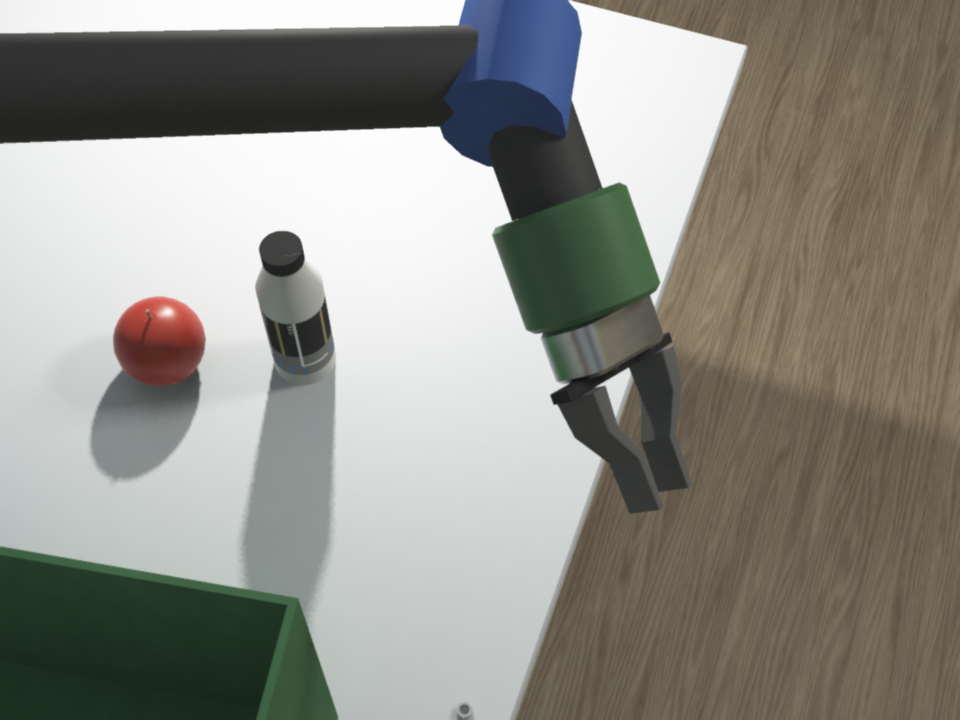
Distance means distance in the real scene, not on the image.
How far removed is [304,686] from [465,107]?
32.8 centimetres

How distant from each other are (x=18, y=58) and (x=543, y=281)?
0.264 meters

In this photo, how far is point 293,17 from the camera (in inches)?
45.93

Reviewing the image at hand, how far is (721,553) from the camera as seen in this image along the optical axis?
1.596 meters

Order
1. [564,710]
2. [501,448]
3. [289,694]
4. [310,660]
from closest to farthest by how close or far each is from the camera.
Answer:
[289,694], [310,660], [501,448], [564,710]

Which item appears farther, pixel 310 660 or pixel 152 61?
pixel 310 660

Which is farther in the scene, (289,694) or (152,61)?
(289,694)

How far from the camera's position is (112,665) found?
2.620 feet

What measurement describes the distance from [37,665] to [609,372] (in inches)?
17.98

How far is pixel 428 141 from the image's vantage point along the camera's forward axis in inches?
42.81

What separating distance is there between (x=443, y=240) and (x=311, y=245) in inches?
4.30

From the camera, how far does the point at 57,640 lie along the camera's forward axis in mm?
771

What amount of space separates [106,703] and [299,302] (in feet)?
0.978

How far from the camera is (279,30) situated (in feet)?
1.958

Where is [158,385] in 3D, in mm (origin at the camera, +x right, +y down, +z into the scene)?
(-242, 19, 936)

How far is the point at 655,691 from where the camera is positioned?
59.17 inches

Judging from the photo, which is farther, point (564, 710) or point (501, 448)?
point (564, 710)

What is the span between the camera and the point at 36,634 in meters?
0.768

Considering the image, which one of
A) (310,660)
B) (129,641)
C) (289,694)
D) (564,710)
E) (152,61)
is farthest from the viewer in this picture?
(564,710)

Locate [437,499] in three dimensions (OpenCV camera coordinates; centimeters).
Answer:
(-3.1, 10.2, 90.8)

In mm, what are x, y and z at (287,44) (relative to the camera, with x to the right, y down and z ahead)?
(-91, -149, 588)

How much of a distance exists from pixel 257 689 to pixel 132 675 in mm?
90

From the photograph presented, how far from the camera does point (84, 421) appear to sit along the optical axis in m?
0.941
